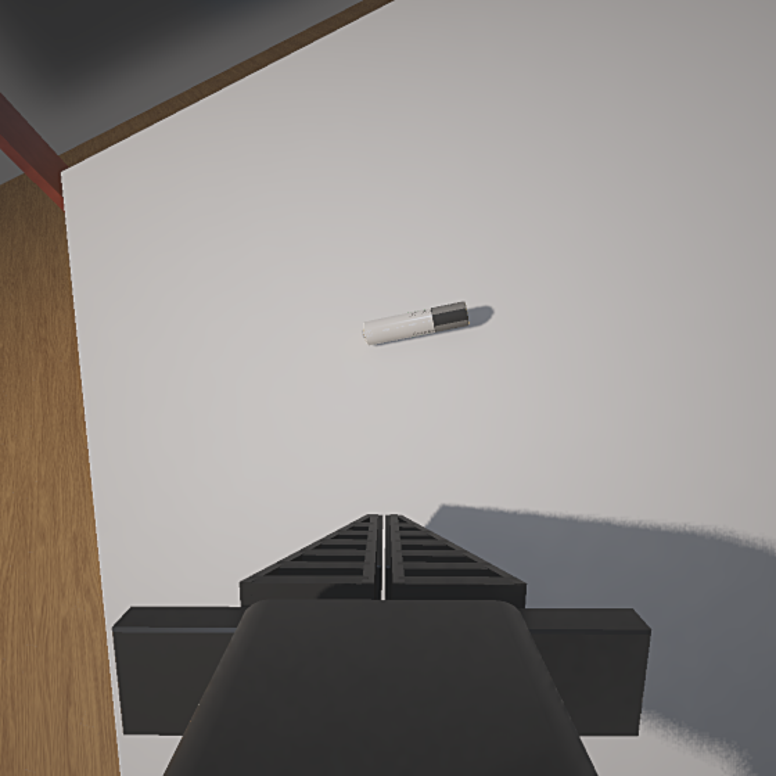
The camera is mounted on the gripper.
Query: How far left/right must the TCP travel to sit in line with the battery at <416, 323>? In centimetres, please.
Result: 1.3 centimetres right.
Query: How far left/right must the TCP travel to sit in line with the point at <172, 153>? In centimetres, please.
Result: 19.3 centimetres left.
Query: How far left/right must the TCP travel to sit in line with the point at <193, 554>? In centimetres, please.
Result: 6.9 centimetres left.
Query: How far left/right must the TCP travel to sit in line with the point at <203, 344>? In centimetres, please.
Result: 9.4 centimetres left.
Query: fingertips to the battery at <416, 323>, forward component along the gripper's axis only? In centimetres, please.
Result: Roughly 5.6 centimetres.
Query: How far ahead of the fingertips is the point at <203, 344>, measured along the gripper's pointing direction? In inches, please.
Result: Roughly 3.7 inches.
